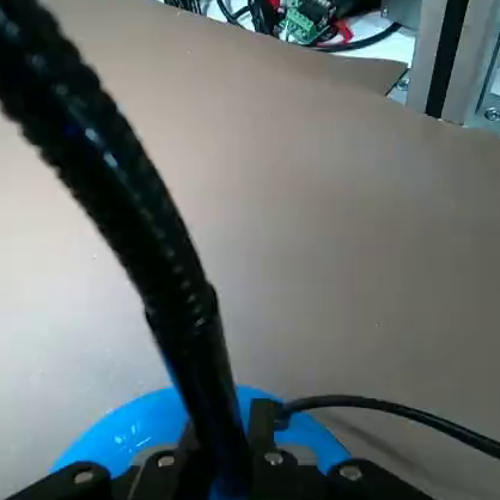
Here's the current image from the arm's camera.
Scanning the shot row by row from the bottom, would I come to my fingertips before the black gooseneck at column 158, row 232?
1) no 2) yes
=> 2) yes
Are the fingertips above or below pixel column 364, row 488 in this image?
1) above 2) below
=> 1) above
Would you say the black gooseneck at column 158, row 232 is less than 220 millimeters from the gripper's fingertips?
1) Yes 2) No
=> 1) Yes
